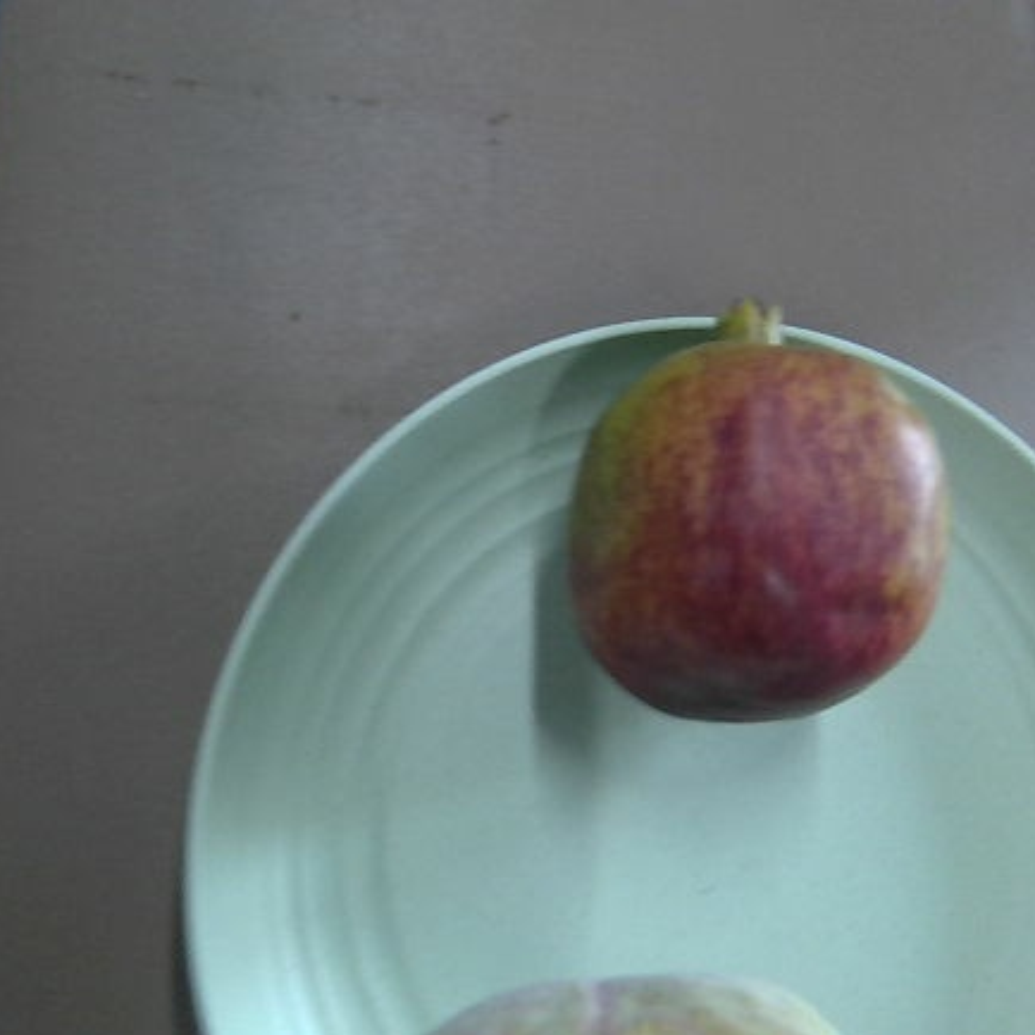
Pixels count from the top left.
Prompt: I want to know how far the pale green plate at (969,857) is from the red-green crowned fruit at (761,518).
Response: Roughly 0.123 meters in a straight line.

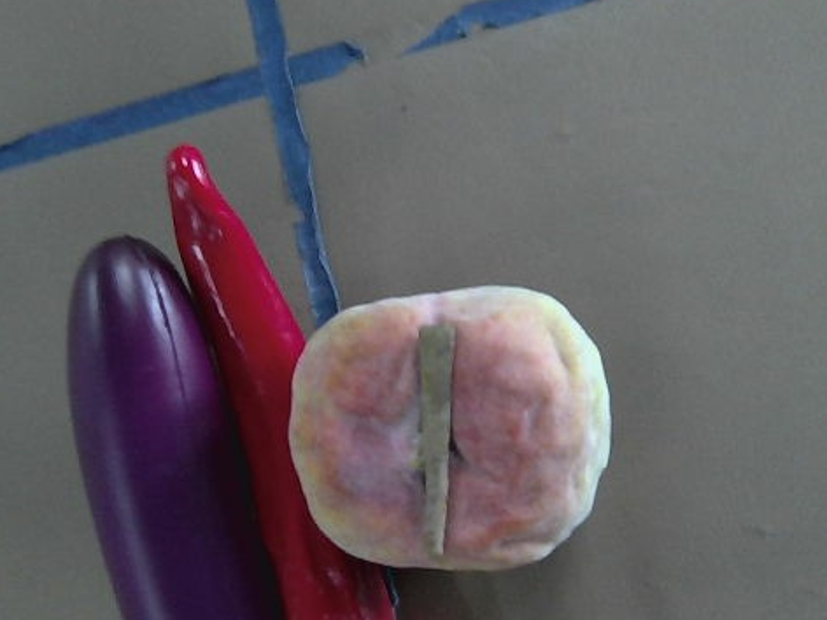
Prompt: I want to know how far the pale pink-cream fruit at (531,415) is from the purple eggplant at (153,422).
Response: Roughly 0.098 meters in a straight line.

